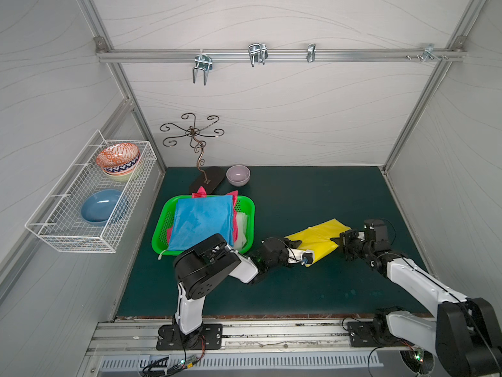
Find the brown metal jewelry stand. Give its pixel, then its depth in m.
(198, 145), 0.985 m
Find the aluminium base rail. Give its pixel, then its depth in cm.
(288, 337), 76.2 cm
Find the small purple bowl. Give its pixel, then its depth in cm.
(238, 176), 116.1 cm
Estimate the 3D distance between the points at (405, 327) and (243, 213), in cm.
65.8
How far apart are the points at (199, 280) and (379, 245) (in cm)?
51.3
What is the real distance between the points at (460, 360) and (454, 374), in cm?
3.6
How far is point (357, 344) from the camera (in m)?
0.740
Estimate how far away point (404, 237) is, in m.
0.993
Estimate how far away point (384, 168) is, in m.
1.260
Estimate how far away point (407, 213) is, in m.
1.116
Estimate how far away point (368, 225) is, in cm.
70.8
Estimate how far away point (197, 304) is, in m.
0.571
